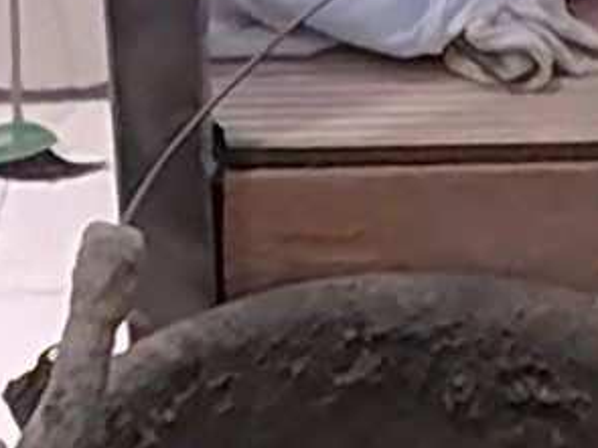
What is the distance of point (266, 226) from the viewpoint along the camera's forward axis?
52.5cm

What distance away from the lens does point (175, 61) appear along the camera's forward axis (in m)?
0.473

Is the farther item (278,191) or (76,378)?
(278,191)

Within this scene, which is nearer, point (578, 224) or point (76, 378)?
point (76, 378)

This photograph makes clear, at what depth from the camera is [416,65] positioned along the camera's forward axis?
56.0 cm

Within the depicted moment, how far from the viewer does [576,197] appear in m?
0.532

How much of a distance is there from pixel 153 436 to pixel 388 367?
0.094 m

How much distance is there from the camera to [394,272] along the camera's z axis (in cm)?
53.4

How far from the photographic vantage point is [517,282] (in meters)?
0.524

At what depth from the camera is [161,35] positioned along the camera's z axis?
47.3cm

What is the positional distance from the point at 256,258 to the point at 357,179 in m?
0.049

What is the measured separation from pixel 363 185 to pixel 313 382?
0.076 m

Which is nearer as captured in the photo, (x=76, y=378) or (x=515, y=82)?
(x=76, y=378)

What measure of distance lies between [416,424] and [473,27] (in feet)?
0.512

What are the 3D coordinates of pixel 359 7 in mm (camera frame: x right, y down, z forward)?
(25, -89, 572)

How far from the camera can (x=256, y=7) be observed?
0.565 metres

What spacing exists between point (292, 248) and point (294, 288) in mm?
15

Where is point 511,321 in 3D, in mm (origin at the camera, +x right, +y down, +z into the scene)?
(80, 36, 523)

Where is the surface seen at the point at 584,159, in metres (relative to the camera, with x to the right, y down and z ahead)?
(0.108, -0.024, 0.524)

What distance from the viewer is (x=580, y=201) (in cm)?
53.2

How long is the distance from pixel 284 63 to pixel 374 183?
68 millimetres
